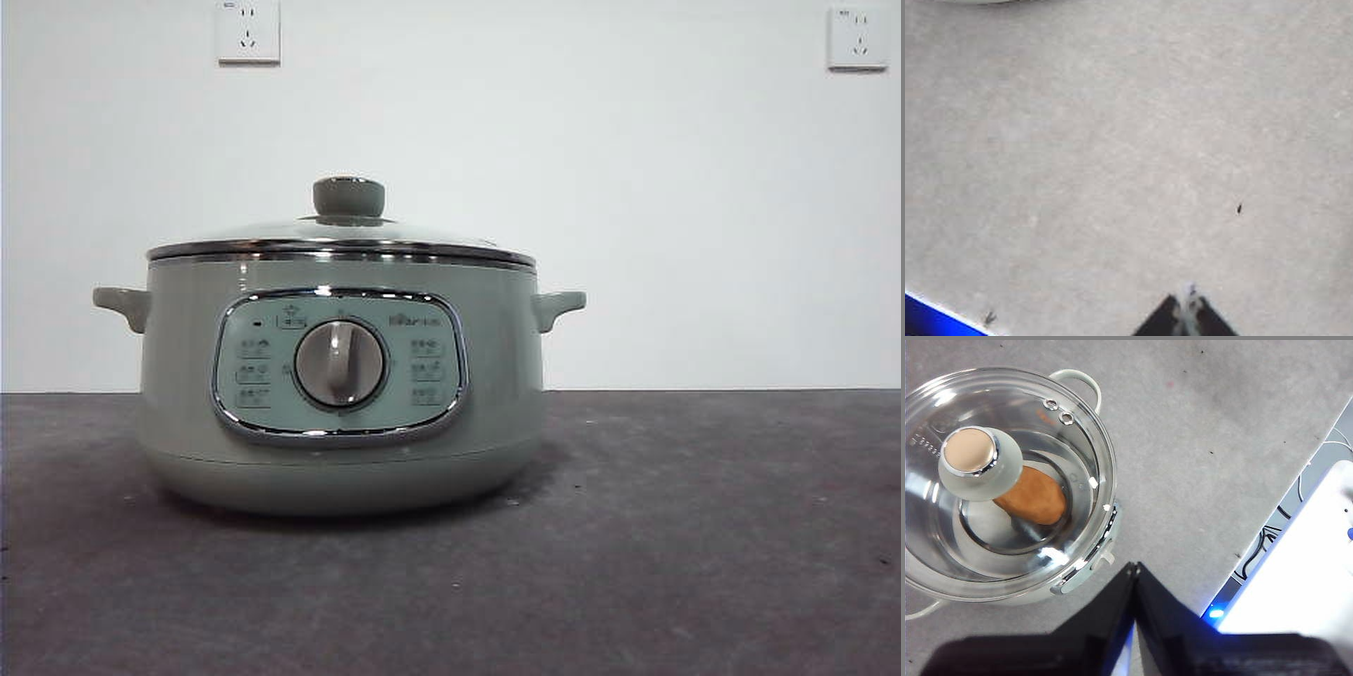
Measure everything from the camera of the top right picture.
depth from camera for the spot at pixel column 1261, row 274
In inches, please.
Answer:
Its depth is about 14.2 inches.
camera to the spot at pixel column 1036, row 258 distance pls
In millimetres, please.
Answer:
371 millimetres.
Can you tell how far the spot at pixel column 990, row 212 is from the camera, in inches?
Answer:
About 14.9 inches from the camera.
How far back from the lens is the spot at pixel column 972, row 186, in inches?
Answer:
It's about 15.0 inches away.
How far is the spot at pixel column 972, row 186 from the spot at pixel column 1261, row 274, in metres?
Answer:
Around 0.186 metres.
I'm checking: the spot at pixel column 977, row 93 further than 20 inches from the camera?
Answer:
Nope
